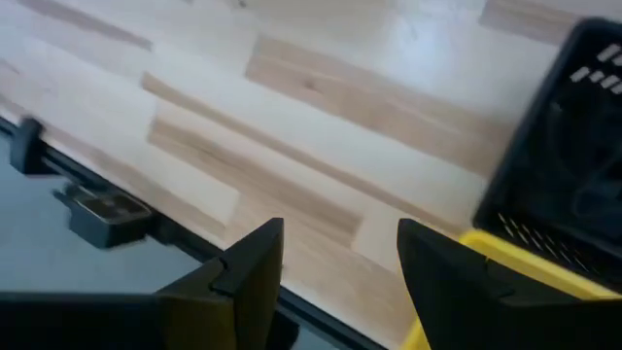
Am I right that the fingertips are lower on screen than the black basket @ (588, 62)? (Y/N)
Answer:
Y
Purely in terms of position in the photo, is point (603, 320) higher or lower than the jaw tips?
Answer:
lower
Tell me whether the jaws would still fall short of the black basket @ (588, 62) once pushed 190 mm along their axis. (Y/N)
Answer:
N
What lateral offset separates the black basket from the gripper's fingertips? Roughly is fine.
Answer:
131 mm to the right
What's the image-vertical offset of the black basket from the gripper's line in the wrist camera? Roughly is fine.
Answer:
54 mm up
